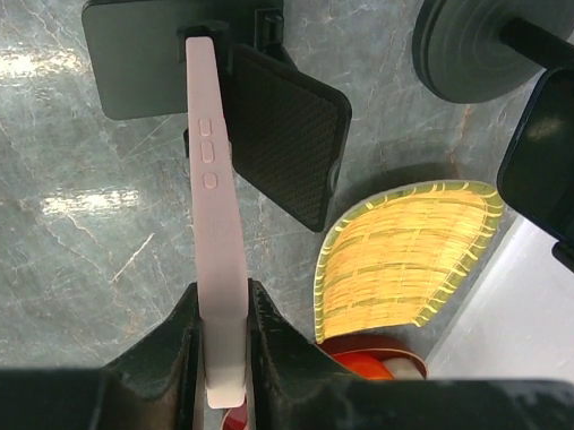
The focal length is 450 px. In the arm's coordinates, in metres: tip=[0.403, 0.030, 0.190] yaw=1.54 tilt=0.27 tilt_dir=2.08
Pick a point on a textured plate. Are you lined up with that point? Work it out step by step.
Textured plate: pixel (288, 134)
Where the gripper would land: (163, 83)
Gap right in the image ≈ 0.041 m
Gap up in the image ≈ 0.020 m, ignoring height (the point only appears below the landing spot because of the viewpoint)
Image right, in the arm's axes = (cos(yaw), sin(yaw)) = (cos(1.54), sin(1.54)) = (0.031, 1.000)
Image up, in the arm's axes = (-sin(yaw), cos(yaw)) = (-1.000, 0.031)
Move = gap right · image right + gap up · image up = 0.041 · (0.031, 1.000) + 0.020 · (-1.000, 0.031) = (-0.019, 0.042) m
New position = tip + move = (0.403, 0.030) + (-0.019, 0.042) = (0.384, 0.072) m
Length of the move = √((-0.019)² + 0.042²) = 0.046 m
Lined up (within 0.02 m)? 0.046 ≥ 0.02, so no
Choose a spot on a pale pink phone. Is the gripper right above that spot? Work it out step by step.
Pale pink phone: pixel (214, 168)
Where the gripper would land: (163, 83)
Gap right in the image ≈ 0.001 m
Gap up in the image ≈ 0.038 m, ignoring height (the point only appears below the landing spot because of the viewpoint)
Image right, in the arm's axes = (cos(yaw), sin(yaw)) = (cos(1.54), sin(1.54)) = (0.031, 1.000)
Image up, in the arm's axes = (-sin(yaw), cos(yaw)) = (-1.000, 0.031)
Move = gap right · image right + gap up · image up = 0.001 · (0.031, 1.000) + 0.038 · (-1.000, 0.031) = (-0.038, 0.002) m
New position = tip + move = (0.403, 0.030) + (-0.038, 0.002) = (0.365, 0.032) m
Length of the move = √((-0.038)² + 0.002²) = 0.038 m
Lined up (within 0.02 m)? 0.038 ≥ 0.02, so no
